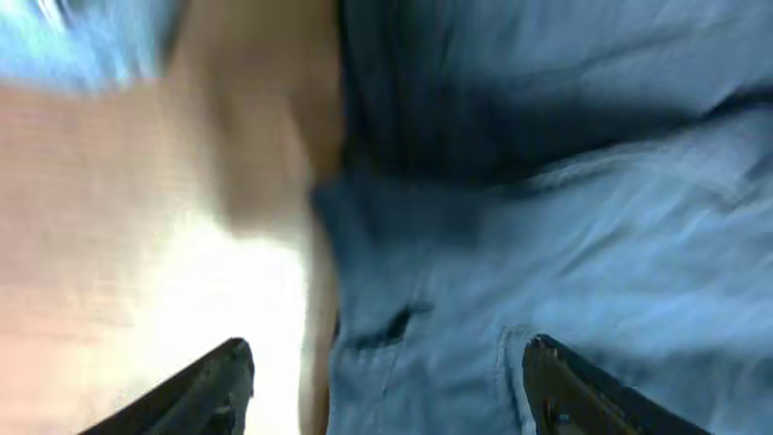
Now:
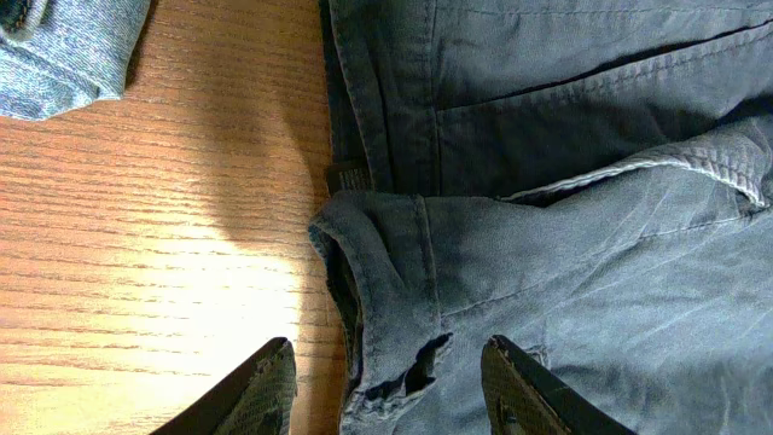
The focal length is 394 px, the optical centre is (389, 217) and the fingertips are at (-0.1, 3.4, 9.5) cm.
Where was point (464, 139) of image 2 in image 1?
[464, 122]
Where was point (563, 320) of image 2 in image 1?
[547, 303]
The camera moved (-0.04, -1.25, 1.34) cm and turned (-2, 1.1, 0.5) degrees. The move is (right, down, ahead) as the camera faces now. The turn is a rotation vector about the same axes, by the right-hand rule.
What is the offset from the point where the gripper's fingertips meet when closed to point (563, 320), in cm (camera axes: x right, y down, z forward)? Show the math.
Same point in image 1: (547, 303)
Lens distortion: small
Without the rotation = (547, 303) rotated by (2, -1.1, -0.5) degrees = (538, 287)
Disparity in y = 287 - 320 = -33 px
Pixels from centre = 287 - 217 = 70 px
Depth = (focal length * move down - pixels from centre * move ahead) / disparity = (394 * (-1.25) - 70 * 1.34) / (-33) = (-492.5 - 93.8) / (-33) = -586.3 / (-33) = 17.8 cm
Right of the camera = (x - centre x) * depth / focal length = (563 - 389) * 17.8 / 394 = 7.9 cm
Down from the camera = (y - centre y) * depth / focal length = (320 - 217) * 17.8 / 394 = 4.7 cm
Offset = (right, down, depth) - fingertips = (7.9, 4.7, 17.8) - (-0.1, 3.4, 9.5) = (8.0, 1.3, 8.3) cm
Would closing now pinch that exact spot? no
